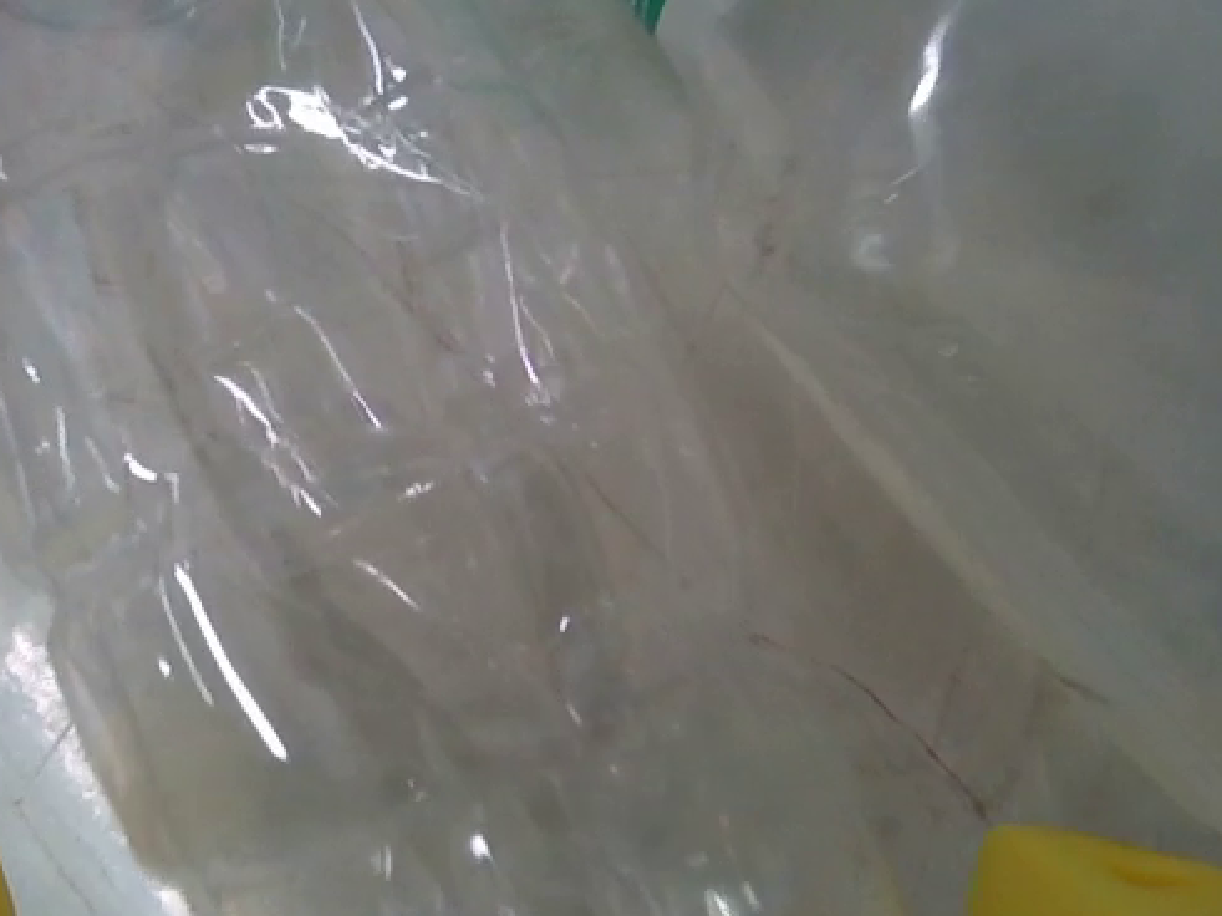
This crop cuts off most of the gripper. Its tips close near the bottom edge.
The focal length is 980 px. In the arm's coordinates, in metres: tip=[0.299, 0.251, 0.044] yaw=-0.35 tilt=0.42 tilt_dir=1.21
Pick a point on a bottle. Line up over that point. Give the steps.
Bottle: pixel (294, 362)
Where the gripper would land: (481, 788)
Offset right in the image ≈ -0.022 m
Offset up in the image ≈ 0.053 m
Image right, in the arm's axes = (cos(yaw), sin(yaw)) = (cos(-0.35), sin(-0.35)) = (0.939, -0.343)
Image up, in the arm's axes = (-sin(yaw), cos(yaw)) = (0.343, 0.939)
Move = offset right × image right + offset up × image up = -0.022 × (0.939, -0.343) + 0.053 × (0.343, 0.939) = (-0.002, 0.057) m
Target = tip + move = (0.299, 0.251) + (-0.002, 0.057) = (0.297, 0.308) m
Distance to move = √((-0.002)² + 0.057²) = 0.057 m
Lined up before the move (within 0.02 m)? 0.057 ≥ 0.02, so no
